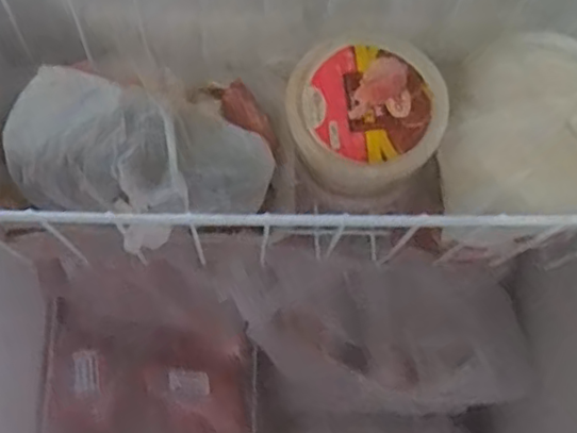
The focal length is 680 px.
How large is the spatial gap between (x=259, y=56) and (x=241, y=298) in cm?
23.0

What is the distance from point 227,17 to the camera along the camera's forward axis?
585 millimetres

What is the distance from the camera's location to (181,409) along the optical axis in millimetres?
742

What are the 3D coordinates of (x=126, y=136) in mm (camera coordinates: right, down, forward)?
(-110, -54, 456)

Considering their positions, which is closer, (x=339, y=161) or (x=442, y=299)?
(x=339, y=161)

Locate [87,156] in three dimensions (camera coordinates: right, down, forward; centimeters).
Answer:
(-13.7, -4.1, 45.9)

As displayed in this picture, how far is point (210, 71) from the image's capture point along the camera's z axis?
62.7 cm

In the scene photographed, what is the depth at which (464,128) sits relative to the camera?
52.6 centimetres

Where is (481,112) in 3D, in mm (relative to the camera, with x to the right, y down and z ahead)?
(144, -78, 517)

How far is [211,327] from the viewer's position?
2.516ft

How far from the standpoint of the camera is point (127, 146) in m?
0.453

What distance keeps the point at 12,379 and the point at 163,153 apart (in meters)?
0.404

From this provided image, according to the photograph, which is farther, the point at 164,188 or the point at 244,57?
the point at 244,57

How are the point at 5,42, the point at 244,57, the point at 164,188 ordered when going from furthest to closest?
1. the point at 244,57
2. the point at 5,42
3. the point at 164,188

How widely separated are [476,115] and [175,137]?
0.226m

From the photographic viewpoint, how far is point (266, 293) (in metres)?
0.692

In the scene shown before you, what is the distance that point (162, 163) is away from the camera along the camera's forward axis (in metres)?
0.460

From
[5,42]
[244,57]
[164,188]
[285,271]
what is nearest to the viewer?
[164,188]

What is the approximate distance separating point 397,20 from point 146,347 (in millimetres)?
443

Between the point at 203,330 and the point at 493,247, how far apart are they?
35.7cm

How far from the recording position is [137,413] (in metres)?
0.743

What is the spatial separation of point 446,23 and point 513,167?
0.158 metres

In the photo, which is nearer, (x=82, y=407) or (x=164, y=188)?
(x=164, y=188)
